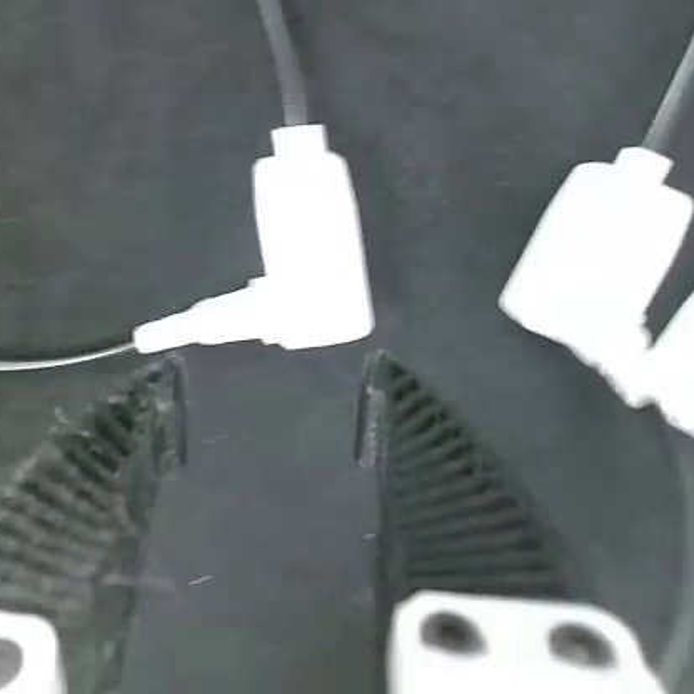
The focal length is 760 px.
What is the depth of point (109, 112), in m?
0.205
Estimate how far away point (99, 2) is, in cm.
19.8
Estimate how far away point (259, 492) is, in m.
0.236
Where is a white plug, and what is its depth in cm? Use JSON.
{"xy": [598, 256], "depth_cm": 21.7}
